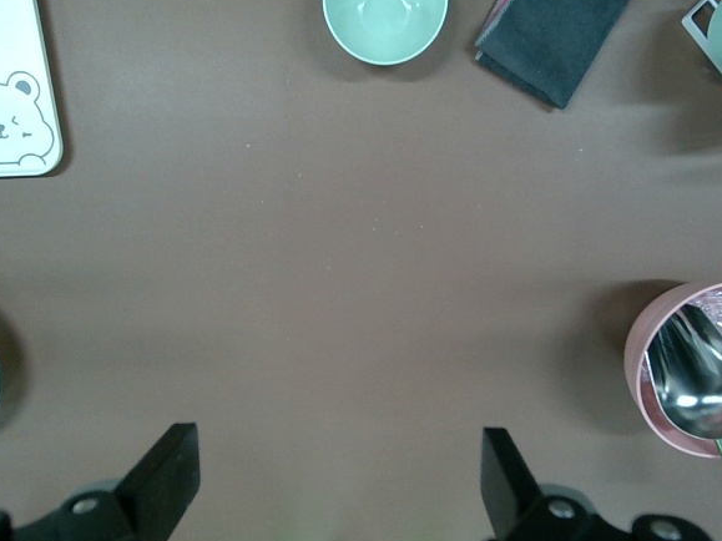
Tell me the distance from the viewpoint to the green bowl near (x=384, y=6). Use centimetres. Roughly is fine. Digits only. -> 50
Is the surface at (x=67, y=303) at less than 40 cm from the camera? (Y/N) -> N.
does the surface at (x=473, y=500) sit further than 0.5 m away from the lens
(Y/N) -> Y.
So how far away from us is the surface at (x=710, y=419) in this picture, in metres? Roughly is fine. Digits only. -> 0.50
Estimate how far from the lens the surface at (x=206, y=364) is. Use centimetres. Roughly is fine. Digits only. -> 60
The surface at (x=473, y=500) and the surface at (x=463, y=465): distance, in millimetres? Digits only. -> 54
